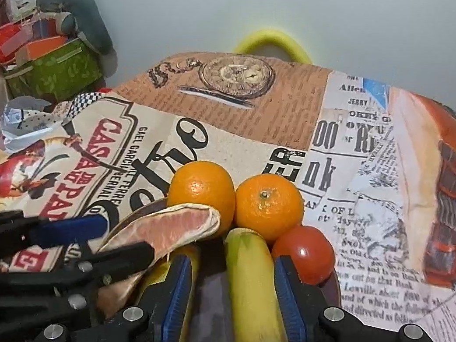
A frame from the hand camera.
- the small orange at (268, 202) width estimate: 0.056 meters.
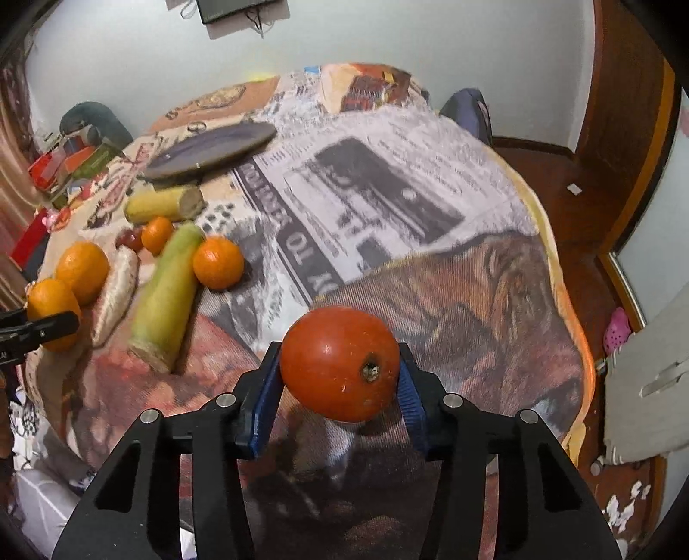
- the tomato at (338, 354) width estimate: 0.046 meters.
